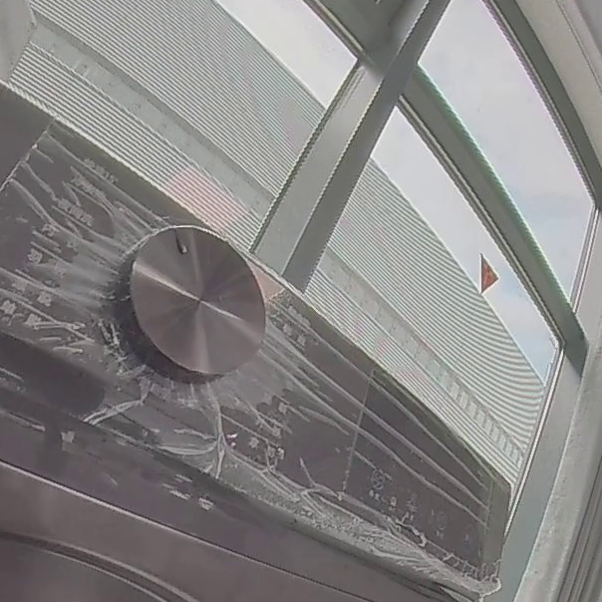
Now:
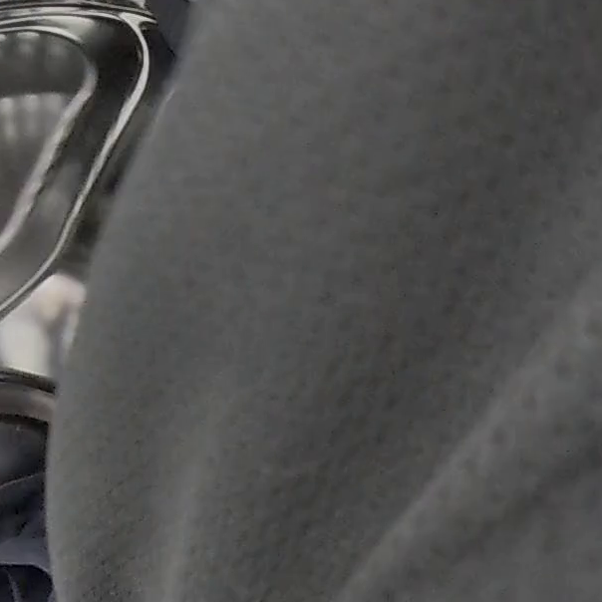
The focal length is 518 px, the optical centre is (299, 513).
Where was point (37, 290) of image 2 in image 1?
out of view
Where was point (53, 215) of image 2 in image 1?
out of view
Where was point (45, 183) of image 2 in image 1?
out of view
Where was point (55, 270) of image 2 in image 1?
out of view
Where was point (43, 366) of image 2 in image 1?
out of view
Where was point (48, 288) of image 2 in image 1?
out of view
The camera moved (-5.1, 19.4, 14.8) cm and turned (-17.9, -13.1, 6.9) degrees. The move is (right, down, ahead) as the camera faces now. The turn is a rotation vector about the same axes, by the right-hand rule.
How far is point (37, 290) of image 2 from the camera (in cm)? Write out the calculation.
Same point in image 1: out of view, so can't triangulate
Depth ≈ 32.4 cm
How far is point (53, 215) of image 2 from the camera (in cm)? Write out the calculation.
Same point in image 1: out of view, so can't triangulate
Depth ≈ 31.1 cm
